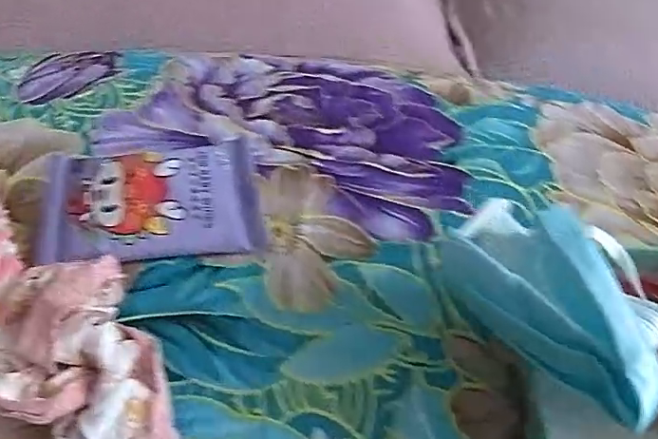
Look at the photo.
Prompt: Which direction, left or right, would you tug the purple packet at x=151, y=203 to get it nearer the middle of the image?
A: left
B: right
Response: B

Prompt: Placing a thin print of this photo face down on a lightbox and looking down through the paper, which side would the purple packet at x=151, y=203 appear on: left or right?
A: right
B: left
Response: A

